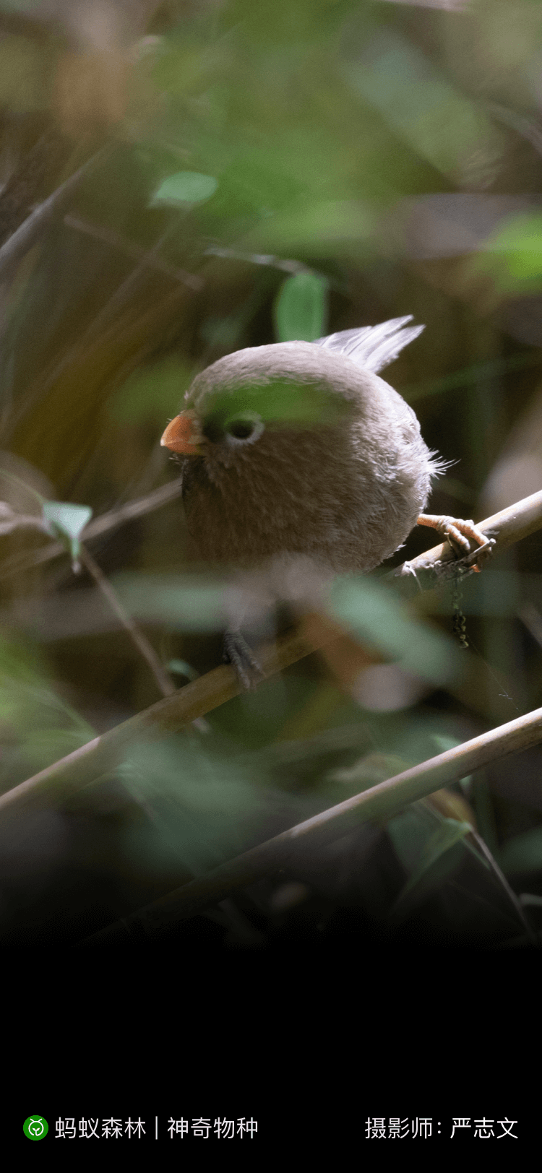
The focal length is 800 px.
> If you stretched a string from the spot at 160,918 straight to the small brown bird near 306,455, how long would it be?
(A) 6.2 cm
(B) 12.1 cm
(B)
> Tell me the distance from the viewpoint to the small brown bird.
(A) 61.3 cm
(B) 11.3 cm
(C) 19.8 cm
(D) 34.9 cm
(C)
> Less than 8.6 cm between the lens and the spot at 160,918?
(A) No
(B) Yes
(A)
